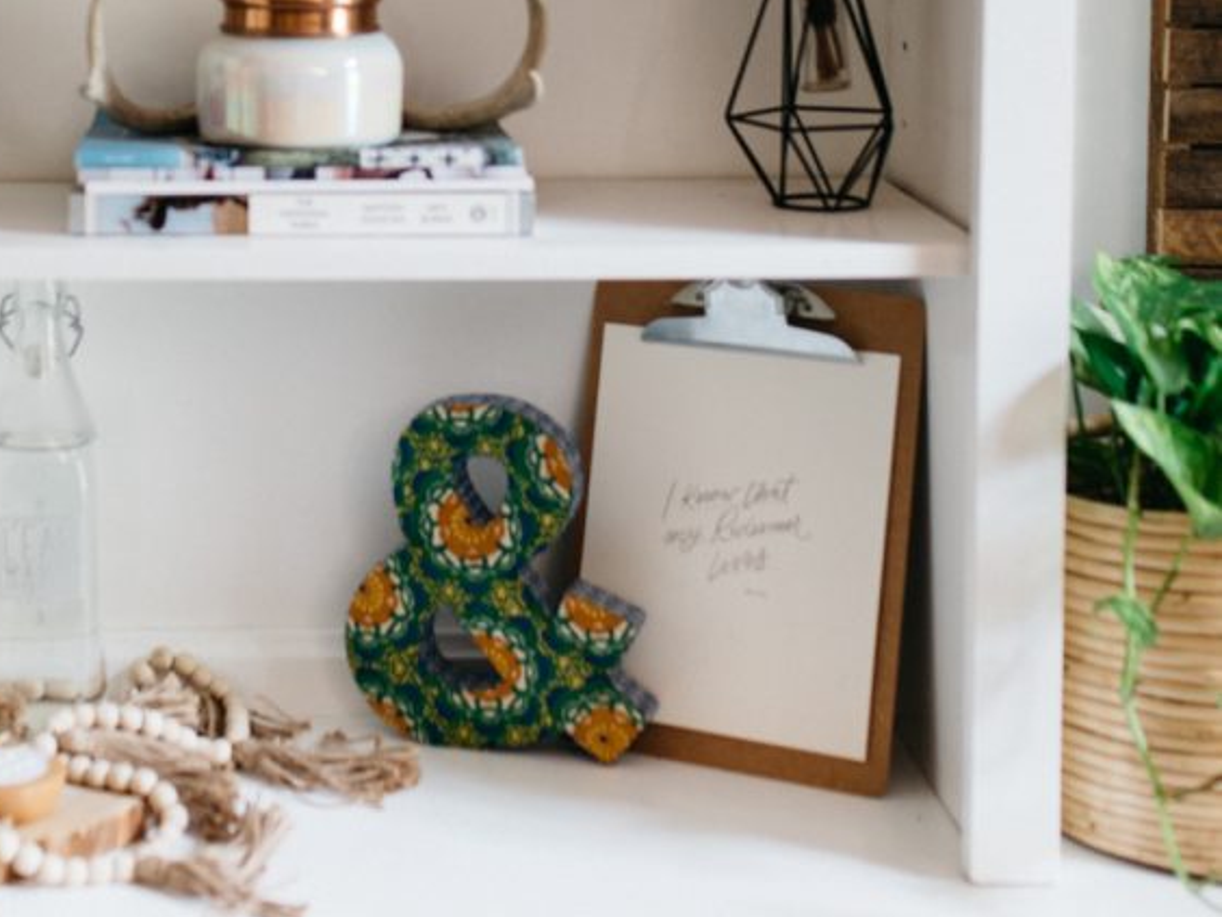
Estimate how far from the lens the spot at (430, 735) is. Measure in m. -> It's about 2.106 m away.
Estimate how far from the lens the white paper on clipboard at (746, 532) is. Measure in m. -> It's about 2.100 m away.
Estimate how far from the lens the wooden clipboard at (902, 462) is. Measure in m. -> It's about 2.066 m away.
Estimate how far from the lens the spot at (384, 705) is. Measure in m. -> It's about 2.116 m away.
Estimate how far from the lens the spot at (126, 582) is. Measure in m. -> It's about 2.222 m away.
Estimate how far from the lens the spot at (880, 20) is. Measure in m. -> It's about 2.180 m away.
